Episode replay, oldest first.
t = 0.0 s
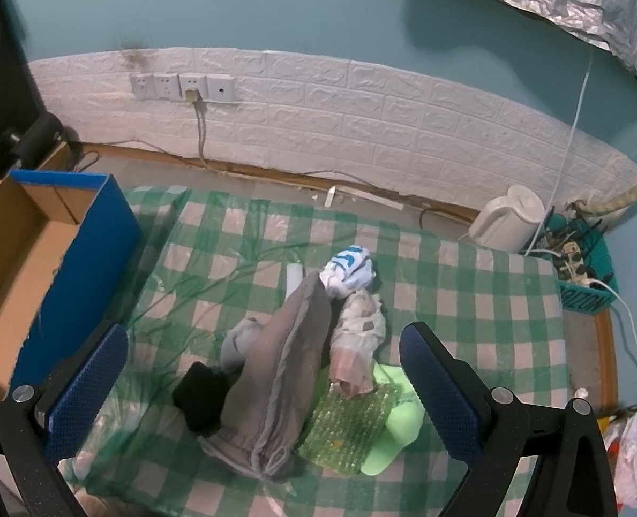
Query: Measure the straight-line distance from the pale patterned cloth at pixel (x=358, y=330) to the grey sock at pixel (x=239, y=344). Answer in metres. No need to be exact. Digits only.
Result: 0.12
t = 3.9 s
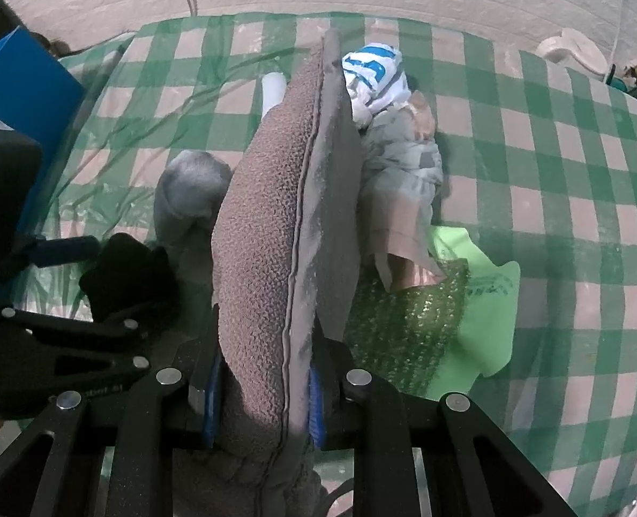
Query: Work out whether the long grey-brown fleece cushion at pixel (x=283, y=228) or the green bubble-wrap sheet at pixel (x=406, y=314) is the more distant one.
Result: green bubble-wrap sheet
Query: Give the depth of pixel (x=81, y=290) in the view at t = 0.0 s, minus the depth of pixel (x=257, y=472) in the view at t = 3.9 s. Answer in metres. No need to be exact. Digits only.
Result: 0.20
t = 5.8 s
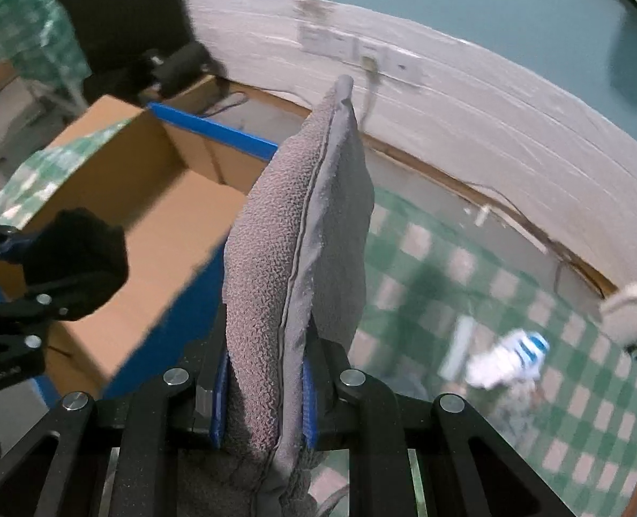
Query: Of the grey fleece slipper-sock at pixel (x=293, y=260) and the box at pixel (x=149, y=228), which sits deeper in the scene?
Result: box
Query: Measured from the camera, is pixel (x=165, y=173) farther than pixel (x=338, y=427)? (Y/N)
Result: Y
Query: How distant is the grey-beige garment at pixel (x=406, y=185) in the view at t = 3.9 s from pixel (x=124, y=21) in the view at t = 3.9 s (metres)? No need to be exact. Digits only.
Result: 1.00
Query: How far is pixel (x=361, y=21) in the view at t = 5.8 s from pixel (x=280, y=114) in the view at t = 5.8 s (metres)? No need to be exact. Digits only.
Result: 0.46
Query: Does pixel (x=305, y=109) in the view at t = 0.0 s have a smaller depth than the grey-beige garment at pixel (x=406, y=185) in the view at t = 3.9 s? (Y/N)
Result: N
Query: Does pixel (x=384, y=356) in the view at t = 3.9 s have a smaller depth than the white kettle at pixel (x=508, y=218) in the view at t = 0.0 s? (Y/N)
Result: Y
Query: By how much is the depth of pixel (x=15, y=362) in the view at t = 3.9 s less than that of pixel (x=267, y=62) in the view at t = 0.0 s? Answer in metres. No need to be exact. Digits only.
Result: 0.60
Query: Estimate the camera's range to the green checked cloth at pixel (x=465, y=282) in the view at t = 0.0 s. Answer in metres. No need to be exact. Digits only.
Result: 0.42
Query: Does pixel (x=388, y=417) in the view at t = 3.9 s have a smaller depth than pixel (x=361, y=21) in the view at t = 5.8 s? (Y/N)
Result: Y
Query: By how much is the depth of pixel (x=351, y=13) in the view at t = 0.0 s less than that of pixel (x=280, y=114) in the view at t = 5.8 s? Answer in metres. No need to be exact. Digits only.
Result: 0.46
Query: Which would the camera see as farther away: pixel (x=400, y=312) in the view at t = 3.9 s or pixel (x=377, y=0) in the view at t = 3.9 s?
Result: pixel (x=377, y=0) in the view at t = 3.9 s
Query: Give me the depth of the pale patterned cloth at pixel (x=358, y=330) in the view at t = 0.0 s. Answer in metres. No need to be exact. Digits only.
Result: 0.34
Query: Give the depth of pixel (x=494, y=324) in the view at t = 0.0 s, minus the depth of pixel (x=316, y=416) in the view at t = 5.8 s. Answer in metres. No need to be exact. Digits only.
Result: 0.32
